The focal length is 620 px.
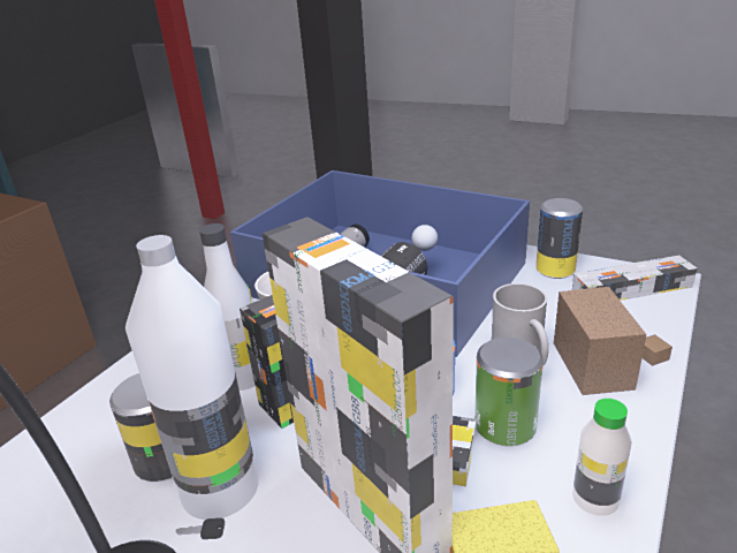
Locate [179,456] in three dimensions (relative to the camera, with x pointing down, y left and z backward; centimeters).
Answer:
(18.0, 19.0, -61.7)

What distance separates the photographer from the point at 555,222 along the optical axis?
3.244ft

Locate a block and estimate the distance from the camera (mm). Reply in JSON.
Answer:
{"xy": [656, 350], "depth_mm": 822}

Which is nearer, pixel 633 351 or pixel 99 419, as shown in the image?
pixel 633 351

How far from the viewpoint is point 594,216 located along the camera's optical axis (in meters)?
2.672

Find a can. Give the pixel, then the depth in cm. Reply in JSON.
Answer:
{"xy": [508, 391], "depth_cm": 67.7}

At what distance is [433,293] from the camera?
17.89 inches

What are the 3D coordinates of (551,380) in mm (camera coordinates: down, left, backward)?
(138, -242, -819)

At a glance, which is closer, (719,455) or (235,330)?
(235,330)

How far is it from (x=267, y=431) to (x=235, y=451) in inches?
5.34

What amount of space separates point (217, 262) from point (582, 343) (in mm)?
466

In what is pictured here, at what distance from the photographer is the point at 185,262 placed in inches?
100.31

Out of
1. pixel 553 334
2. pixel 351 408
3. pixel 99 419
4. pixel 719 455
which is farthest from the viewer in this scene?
pixel 719 455

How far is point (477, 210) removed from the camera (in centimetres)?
108.7

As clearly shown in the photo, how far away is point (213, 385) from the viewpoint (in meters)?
0.586

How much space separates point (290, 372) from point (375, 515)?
16.2 centimetres

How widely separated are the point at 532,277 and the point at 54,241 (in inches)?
57.71

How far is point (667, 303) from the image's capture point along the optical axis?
37.65 inches

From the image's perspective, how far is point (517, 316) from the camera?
0.792m

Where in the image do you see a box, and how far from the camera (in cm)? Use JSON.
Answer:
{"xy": [639, 278], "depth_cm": 95.7}
